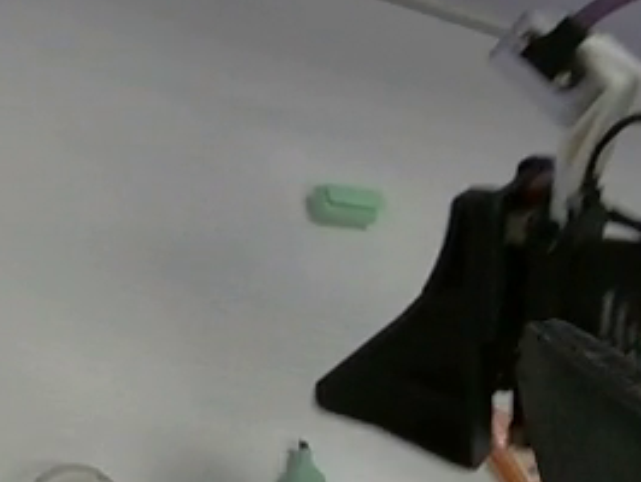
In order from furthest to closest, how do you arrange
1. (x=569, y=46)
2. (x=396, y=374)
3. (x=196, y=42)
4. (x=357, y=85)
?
(x=357, y=85), (x=196, y=42), (x=396, y=374), (x=569, y=46)

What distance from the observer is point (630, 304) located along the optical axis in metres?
0.314

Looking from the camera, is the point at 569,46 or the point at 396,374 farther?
the point at 396,374

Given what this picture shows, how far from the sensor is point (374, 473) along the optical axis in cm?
49.0

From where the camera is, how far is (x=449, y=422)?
0.351 m

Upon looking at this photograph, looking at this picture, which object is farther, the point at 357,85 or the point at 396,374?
the point at 357,85

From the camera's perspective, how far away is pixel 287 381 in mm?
498

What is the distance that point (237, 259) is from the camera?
53.2cm

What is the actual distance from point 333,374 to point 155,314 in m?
0.141

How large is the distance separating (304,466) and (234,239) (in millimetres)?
141

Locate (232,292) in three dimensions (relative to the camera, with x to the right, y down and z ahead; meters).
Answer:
(-0.049, 0.028, 0.517)

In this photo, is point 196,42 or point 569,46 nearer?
point 569,46

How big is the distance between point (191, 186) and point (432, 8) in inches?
13.23

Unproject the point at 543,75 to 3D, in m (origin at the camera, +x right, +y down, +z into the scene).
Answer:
(0.075, -0.056, 0.324)

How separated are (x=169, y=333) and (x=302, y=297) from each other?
87 millimetres

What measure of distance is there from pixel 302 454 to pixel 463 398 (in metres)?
0.148

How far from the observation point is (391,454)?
0.502 meters

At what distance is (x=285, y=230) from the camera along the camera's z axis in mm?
561

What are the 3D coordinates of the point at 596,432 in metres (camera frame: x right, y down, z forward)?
(0.034, 0.024, 0.119)

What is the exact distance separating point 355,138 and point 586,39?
0.327 metres

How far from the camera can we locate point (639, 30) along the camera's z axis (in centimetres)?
85.6

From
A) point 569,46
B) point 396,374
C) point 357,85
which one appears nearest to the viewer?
point 569,46

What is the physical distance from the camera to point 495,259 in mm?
317
